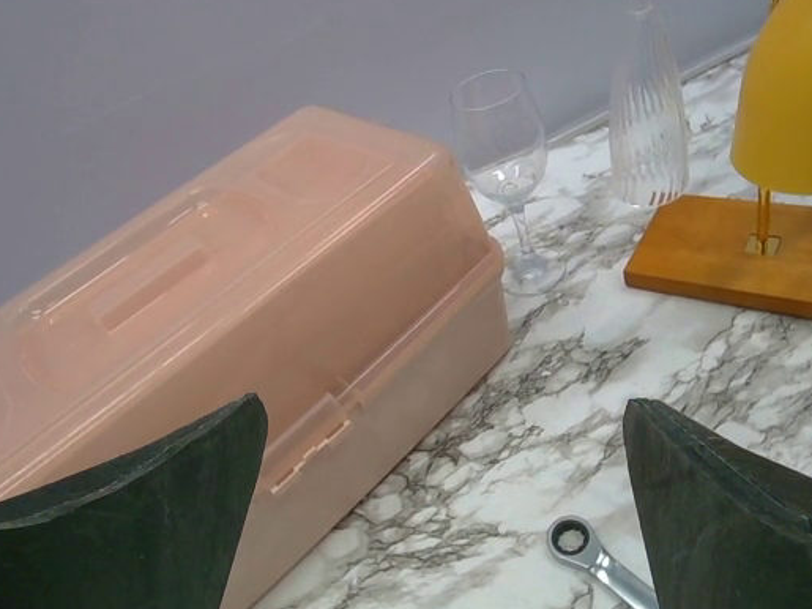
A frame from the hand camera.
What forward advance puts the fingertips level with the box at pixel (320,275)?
0.195 metres

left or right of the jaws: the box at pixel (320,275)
Left

